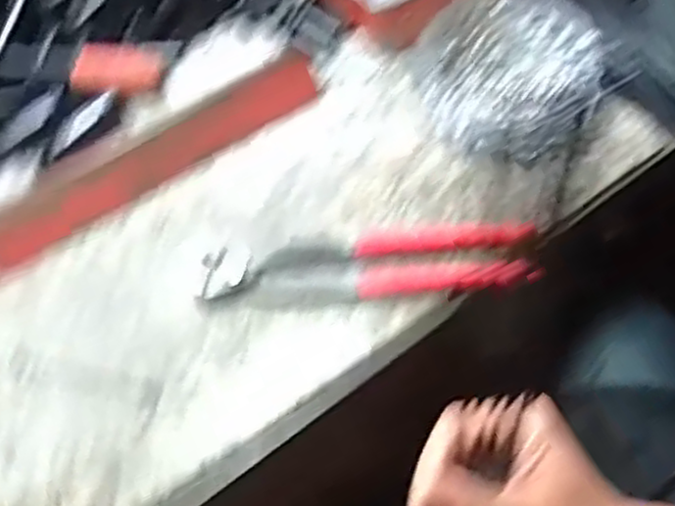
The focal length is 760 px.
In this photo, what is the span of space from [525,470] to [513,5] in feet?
1.069

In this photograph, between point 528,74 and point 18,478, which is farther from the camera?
point 528,74

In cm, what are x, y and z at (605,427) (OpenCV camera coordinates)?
(20.7, 13.5, 56.9)

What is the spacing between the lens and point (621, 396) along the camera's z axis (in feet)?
1.797

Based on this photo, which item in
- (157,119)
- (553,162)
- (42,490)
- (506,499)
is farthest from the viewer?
(157,119)

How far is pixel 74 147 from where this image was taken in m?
0.503

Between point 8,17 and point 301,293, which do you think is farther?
point 8,17

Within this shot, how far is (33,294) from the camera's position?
17.85 inches

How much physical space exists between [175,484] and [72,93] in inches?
10.04

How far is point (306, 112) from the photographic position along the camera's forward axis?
513 millimetres

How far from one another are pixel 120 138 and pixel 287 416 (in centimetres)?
22.0

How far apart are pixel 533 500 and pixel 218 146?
29.4cm

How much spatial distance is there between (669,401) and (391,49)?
12.59 inches

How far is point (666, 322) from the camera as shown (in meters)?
0.607

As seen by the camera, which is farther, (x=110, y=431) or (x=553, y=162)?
(x=553, y=162)

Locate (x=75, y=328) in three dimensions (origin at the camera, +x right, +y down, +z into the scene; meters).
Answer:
(-0.144, 0.042, 0.439)

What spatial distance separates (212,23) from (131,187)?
148 mm

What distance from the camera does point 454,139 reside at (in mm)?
485

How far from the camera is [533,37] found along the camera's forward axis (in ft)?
1.668

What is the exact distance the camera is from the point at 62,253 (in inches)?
18.40

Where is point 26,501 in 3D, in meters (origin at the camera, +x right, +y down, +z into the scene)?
(-0.154, 0.125, 0.400)

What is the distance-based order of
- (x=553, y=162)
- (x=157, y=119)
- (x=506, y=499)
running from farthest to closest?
1. (x=157, y=119)
2. (x=553, y=162)
3. (x=506, y=499)

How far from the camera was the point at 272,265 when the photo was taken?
443mm
